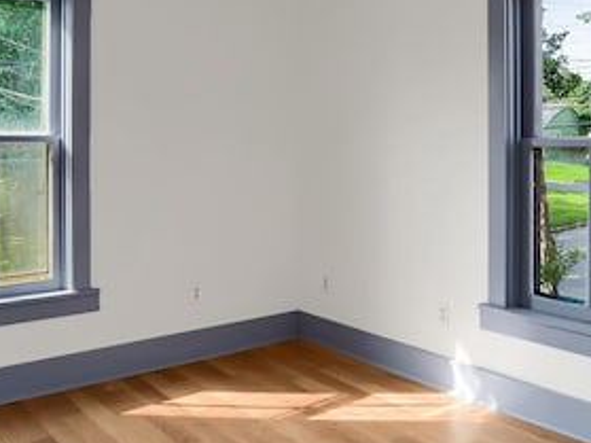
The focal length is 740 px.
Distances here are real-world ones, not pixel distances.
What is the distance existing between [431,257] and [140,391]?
5.90ft

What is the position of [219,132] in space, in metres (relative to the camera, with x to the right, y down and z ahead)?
(-0.50, -0.59, 4.82)

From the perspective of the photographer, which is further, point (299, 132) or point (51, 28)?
point (299, 132)

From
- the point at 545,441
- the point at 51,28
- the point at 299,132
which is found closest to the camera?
the point at 545,441

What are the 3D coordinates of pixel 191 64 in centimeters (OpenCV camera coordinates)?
(-66, -100, 464)

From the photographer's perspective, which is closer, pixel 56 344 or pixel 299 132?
pixel 56 344

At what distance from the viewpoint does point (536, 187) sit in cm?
383

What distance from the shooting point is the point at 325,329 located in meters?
5.06

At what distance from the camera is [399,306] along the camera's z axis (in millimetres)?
4515

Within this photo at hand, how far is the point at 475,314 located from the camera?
13.2 ft

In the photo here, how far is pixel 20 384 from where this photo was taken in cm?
418

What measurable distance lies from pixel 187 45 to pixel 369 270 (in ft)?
5.98

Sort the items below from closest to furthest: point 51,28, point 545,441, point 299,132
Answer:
1. point 545,441
2. point 51,28
3. point 299,132

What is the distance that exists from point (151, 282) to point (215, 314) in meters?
0.52

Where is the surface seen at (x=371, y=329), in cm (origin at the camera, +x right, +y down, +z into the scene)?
(48, 66, 472)

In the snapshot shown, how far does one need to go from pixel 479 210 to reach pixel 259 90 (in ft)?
5.91

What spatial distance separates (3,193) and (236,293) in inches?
63.6

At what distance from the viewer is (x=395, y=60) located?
14.3ft

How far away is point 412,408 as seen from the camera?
3.99 meters

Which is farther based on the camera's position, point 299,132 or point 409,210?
point 299,132

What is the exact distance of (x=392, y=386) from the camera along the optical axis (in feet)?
14.2

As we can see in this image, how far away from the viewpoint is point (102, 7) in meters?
4.23

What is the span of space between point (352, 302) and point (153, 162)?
5.07 feet
